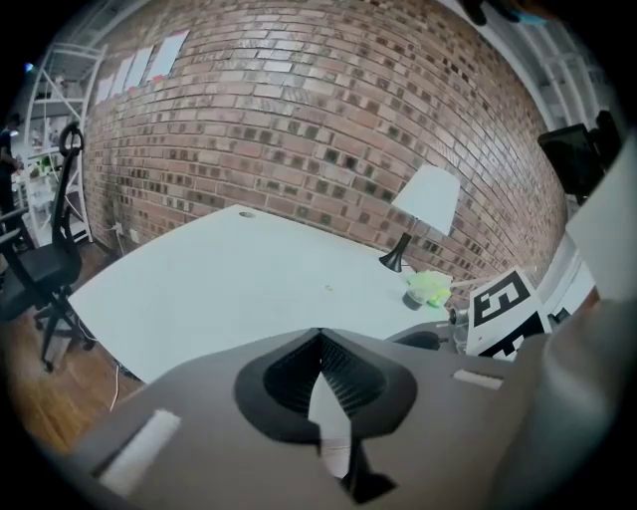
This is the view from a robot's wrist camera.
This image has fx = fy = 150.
(1) Could you tell me how far apart point column 318, row 261 and point column 445, row 248 really are? A rough figure will do.
Solution: about 734 millimeters
(2) Which sits closer to the camera, point column 219, row 310 or point column 445, row 248, in this frame?
Solution: point column 219, row 310
(3) How much distance lies between point column 205, row 294 and point column 307, row 131, point to point? A rough figure will do.
Solution: about 584 millimeters
